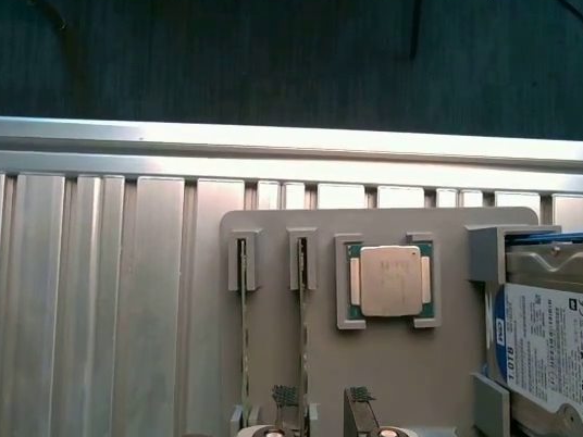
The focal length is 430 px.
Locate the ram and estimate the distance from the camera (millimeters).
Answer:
(304,325), 255 millimeters

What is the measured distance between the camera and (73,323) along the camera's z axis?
28.1 centimetres

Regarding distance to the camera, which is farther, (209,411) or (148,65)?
(148,65)

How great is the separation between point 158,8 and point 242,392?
118.5cm

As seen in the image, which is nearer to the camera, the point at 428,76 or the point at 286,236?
the point at 286,236

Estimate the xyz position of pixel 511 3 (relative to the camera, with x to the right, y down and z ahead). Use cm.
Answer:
(62.3, -60.7, 120.3)

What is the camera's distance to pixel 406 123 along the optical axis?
115.6 cm

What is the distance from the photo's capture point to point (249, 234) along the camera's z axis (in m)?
0.26

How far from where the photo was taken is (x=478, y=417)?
261 millimetres

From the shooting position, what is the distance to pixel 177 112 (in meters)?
1.15

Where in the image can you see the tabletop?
(86, 292)

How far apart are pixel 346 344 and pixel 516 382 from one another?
99mm

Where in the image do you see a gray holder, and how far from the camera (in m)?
(450,292), 0.273 m

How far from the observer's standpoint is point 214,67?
1.16 m

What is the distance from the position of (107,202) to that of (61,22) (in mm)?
1122

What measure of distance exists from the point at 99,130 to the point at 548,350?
0.29 meters

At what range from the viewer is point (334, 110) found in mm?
1156

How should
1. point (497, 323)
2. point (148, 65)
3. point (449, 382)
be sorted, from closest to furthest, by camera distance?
point (497, 323), point (449, 382), point (148, 65)

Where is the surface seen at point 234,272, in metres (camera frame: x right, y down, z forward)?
(-0.034, 0.032, 0.254)

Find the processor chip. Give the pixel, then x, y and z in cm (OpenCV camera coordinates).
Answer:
[391,282], at (6.1, 3.9, 26.0)

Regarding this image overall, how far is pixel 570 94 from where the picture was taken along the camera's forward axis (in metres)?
1.18
